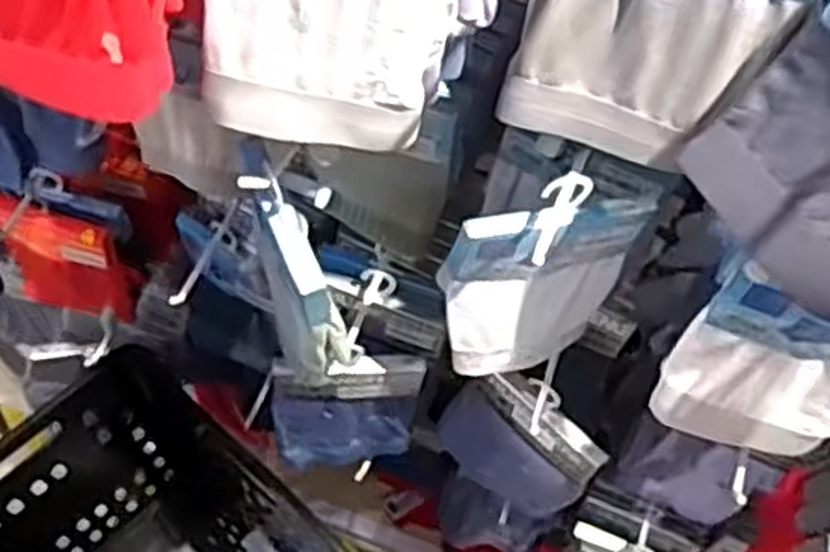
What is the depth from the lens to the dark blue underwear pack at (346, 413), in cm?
88.5
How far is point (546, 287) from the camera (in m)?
0.62
